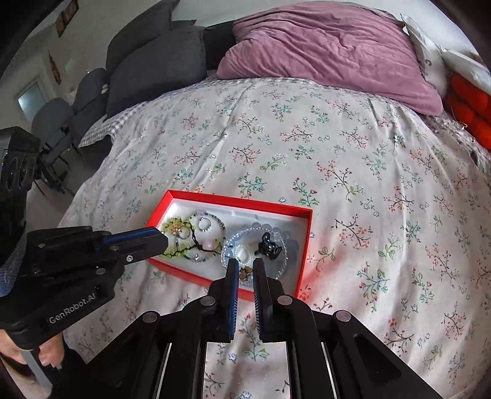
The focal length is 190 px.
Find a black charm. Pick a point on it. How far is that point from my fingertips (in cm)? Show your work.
Where the fingertips would meet: at (247, 268), depth ≈ 12.9 cm
Black charm: at (266, 247), depth ≈ 17.5 cm
Forward = object depth − fingertip depth = 17.5 − 12.9 = 4.6 cm
Right of the fingertips ≈ 1.8 cm
Down from the fingertips ≈ -0.7 cm
Straight-line distance = √(forward² + right² + down²) = √(4.6² + 1.8² + (-0.7)²) = 5.0 cm
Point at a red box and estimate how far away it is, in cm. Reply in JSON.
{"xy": [203, 198], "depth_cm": 22.1}
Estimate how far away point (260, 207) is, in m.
0.20
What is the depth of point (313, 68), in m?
0.43
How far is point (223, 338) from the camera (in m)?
0.07
